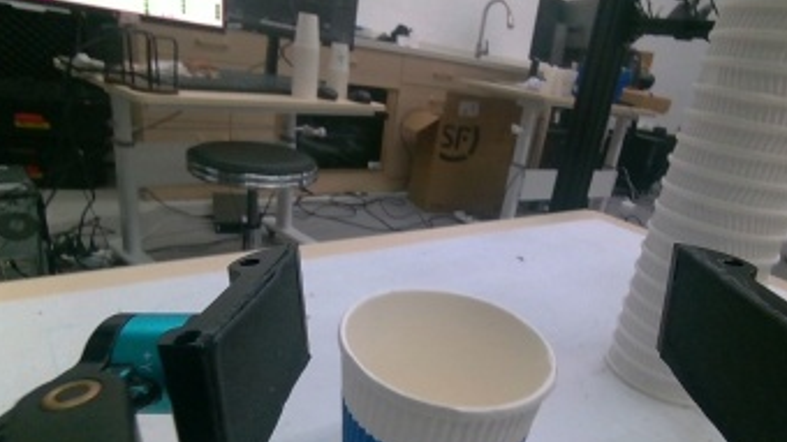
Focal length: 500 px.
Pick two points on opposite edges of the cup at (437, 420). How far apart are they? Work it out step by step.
Physical size ≈ 6.3 cm
Opposite edges: (343, 420), (533, 420)
Apparent size = 533 - 343 = 190 px
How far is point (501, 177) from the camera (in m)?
2.889
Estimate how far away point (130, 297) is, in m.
0.345
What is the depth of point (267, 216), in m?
2.134
